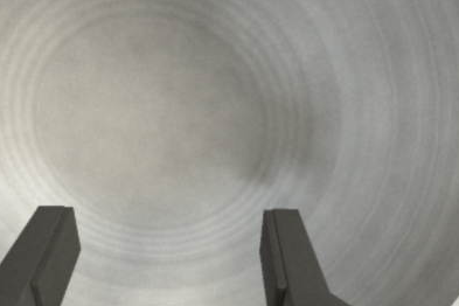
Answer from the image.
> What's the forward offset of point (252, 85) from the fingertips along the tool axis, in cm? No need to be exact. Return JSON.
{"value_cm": 3}
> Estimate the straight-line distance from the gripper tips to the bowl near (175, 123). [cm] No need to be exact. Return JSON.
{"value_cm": 3}
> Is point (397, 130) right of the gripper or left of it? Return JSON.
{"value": "right"}
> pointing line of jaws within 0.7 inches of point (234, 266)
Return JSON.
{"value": false}
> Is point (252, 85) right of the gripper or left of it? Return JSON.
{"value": "right"}
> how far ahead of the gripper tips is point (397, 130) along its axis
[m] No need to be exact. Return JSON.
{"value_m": 0.01}
